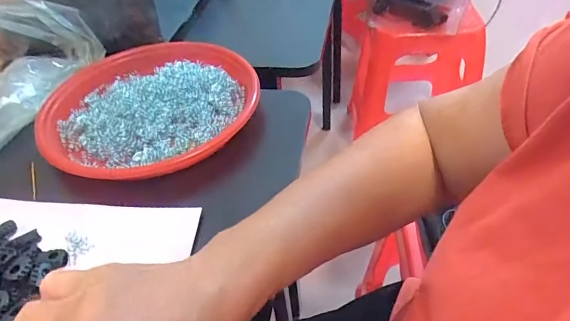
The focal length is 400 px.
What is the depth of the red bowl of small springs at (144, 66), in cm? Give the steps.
Endpoints: (34, 137), (259, 87)
Actual size ≈ 26.1 cm
Size in the image = √((259 − 34)² + (137 − 87)²) = 230 px
Depth = focal length × actual size / size in the image = 400 × 26.1 / 230 = 45.4 cm
